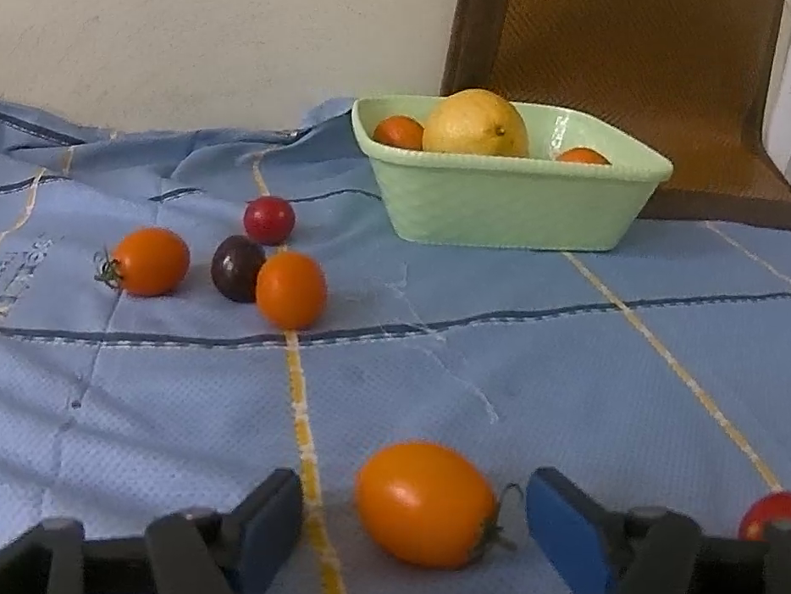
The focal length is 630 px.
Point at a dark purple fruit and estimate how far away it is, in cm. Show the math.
Location: (237, 263)
Edge pixels: (228, 298), (245, 236)
Size in the image = sqrt((245 - 228)^2 + (298 - 236)^2) = 64 px
Actual size: about 2.6 cm
Distance = focal length * actual size / size in the image = 630 * 2.6 / 64 = 25.6 cm
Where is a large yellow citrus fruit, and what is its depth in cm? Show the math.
Location: (472, 122)
Edge pixels: (426, 118), (524, 124)
Size in the image = sqrt((524 - 426)^2 + (124 - 118)^2) = 98 px
Actual size: about 6.0 cm
Distance = focal length * actual size / size in the image = 630 * 6.0 / 98 = 38.6 cm
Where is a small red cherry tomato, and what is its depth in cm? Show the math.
Location: (270, 218)
Edge pixels: (243, 220), (295, 220)
Size in the image = 295 - 243 = 52 px
Actual size: about 2.6 cm
Distance = focal length * actual size / size in the image = 630 * 2.6 / 52 = 31.5 cm
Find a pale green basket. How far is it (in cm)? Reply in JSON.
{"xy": [538, 202], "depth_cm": 31.7}
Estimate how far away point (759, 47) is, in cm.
54.3
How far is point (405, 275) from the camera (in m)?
0.291
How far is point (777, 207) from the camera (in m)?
0.507
